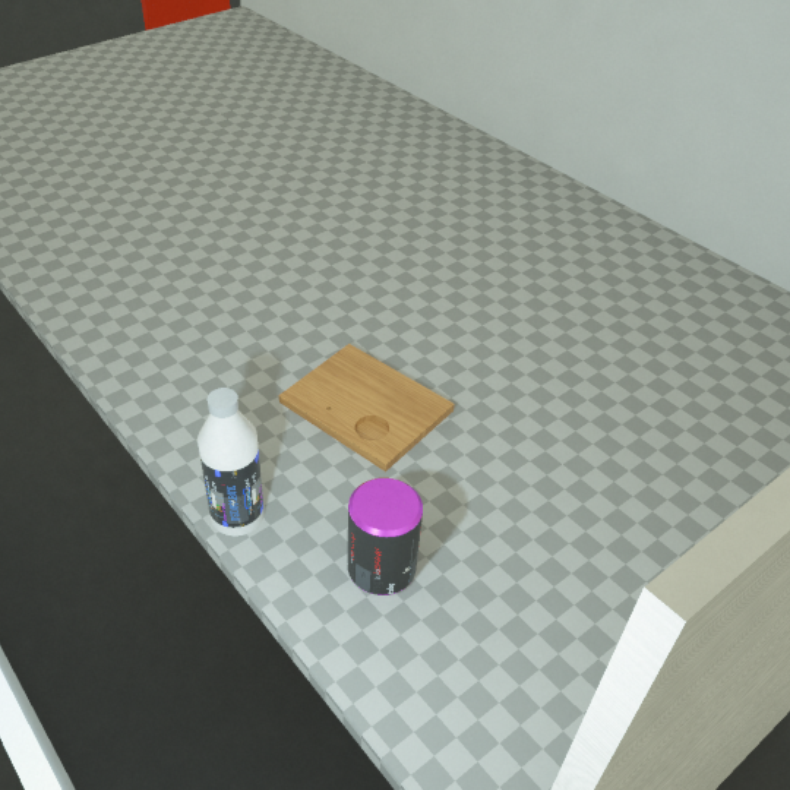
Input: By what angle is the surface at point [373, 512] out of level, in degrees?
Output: 0
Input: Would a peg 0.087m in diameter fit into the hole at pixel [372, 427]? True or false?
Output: False.
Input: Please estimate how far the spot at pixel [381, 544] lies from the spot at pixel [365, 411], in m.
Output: 0.273
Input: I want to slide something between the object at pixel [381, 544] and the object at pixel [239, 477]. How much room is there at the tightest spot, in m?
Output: 0.109
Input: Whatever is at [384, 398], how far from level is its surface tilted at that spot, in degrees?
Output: 0
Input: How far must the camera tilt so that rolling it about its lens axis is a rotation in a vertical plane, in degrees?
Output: 44
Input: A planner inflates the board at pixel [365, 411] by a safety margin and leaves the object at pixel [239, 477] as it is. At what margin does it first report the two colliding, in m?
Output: 0.131
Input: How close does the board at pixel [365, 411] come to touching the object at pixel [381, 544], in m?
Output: 0.100
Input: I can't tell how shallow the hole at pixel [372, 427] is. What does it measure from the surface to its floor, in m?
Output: 0.010
